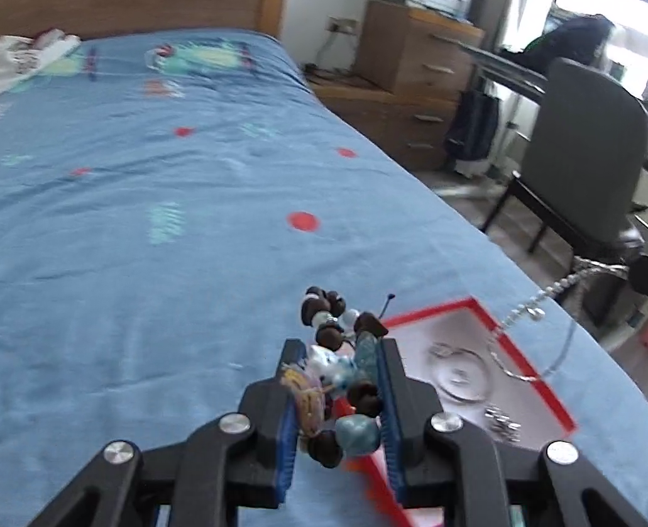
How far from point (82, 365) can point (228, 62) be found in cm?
115.8

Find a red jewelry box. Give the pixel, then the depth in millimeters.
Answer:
[514,402], 364 millimeters

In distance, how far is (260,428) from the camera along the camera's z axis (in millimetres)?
79

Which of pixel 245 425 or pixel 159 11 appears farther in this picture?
pixel 159 11

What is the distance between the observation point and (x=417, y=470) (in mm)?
71

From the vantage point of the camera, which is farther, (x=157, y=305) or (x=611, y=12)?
(x=611, y=12)

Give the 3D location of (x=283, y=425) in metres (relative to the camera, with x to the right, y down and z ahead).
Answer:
(-0.009, 0.036, 0.081)

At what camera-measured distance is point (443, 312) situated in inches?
16.92

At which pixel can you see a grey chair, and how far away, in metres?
(586, 166), 0.864 metres

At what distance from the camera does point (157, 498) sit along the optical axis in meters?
0.066

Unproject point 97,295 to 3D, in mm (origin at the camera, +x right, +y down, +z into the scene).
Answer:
(-255, 38, 381)

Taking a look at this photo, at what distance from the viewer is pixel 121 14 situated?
1.206 metres

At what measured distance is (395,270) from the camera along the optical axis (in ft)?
1.666

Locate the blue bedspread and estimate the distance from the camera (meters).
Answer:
(95, 216), 0.485 meters

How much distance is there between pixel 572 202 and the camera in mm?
940

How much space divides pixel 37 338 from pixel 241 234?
0.301 metres

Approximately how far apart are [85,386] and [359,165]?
2.108ft

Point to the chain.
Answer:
(535,310)

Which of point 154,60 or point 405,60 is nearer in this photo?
point 154,60

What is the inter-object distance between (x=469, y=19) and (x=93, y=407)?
7.208ft

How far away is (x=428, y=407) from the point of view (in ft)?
0.286
